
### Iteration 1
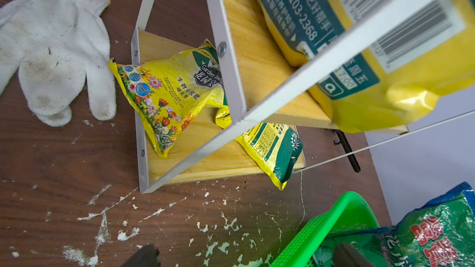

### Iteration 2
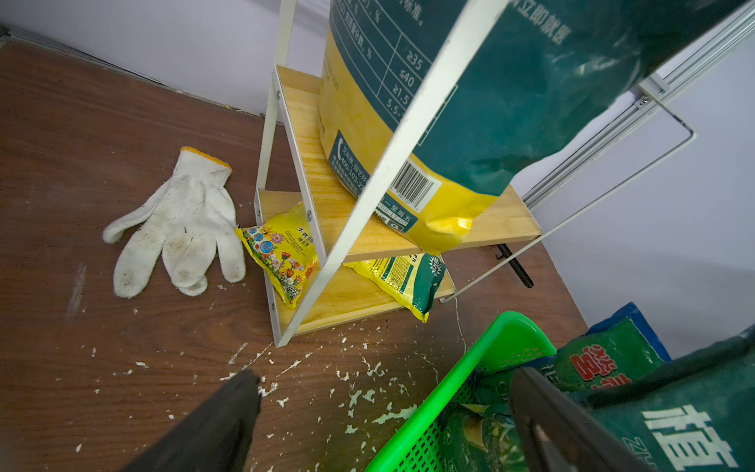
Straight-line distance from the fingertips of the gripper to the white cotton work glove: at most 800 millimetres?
Yes.
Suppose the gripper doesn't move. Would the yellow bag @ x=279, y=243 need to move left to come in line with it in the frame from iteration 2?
No.
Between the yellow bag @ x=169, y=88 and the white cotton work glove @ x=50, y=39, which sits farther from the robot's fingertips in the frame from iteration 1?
The white cotton work glove.
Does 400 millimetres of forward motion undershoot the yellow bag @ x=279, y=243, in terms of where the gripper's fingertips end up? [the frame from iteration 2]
No.
